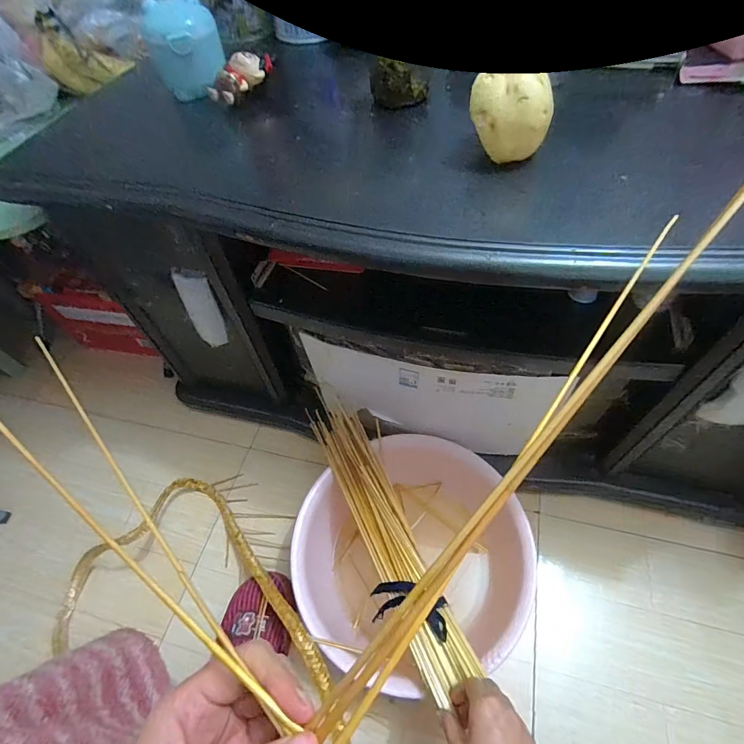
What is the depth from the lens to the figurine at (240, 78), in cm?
53.9
